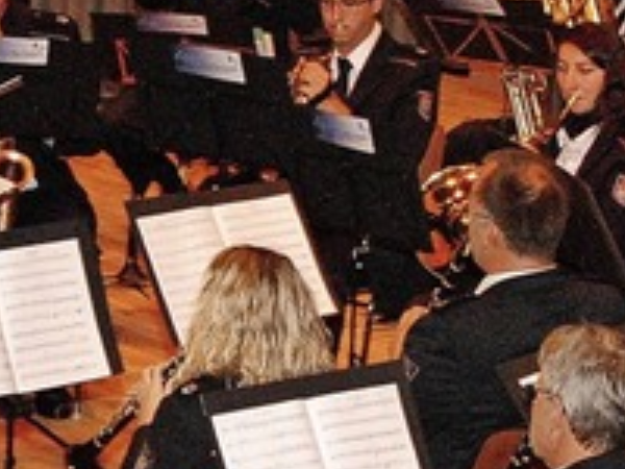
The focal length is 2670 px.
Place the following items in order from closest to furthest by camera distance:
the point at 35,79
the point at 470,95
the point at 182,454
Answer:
the point at 182,454 < the point at 35,79 < the point at 470,95

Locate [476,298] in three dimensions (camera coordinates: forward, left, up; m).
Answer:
(5.93, -0.36, -0.14)

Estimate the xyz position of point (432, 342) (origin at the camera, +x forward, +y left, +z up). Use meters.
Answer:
(5.82, -0.26, -0.23)

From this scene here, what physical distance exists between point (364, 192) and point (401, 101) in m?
0.58

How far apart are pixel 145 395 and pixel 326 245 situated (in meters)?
2.53

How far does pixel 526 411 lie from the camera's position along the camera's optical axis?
5.16 m

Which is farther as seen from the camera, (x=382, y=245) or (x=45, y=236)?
(x=382, y=245)

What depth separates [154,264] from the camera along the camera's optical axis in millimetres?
6110

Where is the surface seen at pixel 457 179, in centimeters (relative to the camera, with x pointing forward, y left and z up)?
(783, -42, 16)

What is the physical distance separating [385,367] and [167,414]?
506 millimetres

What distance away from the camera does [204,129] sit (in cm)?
778

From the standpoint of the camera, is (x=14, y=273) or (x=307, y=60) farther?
(x=307, y=60)

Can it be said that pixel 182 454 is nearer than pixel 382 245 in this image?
Yes

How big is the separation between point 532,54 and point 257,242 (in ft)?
7.27

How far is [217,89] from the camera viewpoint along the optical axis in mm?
7664

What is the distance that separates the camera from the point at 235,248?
18.1 feet

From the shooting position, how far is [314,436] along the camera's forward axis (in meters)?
4.89

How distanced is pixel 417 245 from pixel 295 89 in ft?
2.70

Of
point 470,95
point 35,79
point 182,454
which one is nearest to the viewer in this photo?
point 182,454

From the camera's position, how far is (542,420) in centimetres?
488

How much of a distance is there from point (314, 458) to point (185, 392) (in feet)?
1.67

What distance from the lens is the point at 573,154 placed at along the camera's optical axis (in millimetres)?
8020

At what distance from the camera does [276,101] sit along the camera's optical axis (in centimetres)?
754
